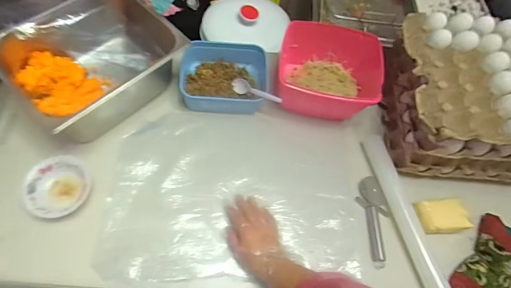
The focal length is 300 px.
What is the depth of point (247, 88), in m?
0.668
